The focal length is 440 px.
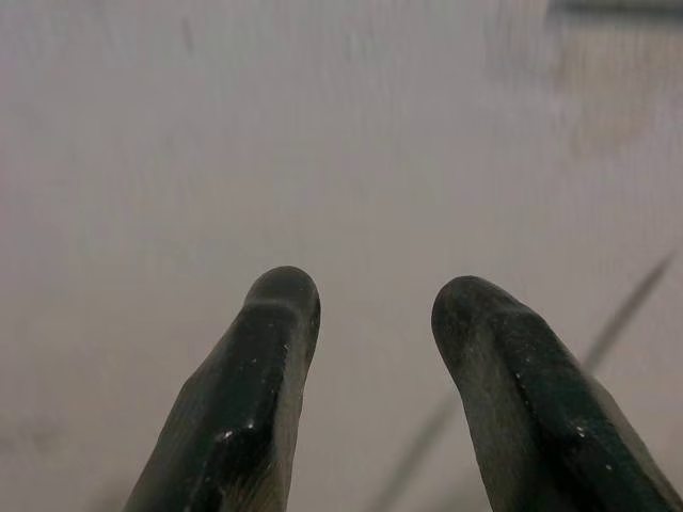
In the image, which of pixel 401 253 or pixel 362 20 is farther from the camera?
pixel 401 253

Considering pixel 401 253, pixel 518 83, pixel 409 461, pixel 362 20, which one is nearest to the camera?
pixel 362 20

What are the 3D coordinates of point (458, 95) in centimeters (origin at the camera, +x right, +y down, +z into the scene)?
(4.3, -6.4, 16.9)

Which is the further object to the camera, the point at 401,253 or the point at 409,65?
the point at 401,253

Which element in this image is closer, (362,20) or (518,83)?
(362,20)

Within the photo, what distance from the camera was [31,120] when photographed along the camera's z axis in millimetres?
133

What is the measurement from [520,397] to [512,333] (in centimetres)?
1.2

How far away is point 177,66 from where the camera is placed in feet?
0.449

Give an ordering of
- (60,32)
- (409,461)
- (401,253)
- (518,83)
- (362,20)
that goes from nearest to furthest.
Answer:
(60,32)
(362,20)
(518,83)
(401,253)
(409,461)

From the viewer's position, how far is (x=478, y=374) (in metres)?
0.079

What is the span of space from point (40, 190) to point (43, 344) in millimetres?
69

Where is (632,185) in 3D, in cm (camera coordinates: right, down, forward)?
(14.8, -3.9, 22.5)

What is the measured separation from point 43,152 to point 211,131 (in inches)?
2.08

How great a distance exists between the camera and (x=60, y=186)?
0.475ft

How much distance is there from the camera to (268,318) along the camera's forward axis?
0.243 feet

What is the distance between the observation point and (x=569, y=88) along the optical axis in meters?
0.182

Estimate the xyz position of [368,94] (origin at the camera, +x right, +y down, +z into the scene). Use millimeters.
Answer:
(8, -60, 159)

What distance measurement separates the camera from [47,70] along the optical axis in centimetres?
12.8

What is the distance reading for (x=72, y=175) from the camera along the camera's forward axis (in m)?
0.144

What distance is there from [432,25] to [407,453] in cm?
26.3

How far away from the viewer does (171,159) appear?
0.497 feet

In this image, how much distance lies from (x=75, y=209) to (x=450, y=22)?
0.148m

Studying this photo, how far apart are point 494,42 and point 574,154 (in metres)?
0.072
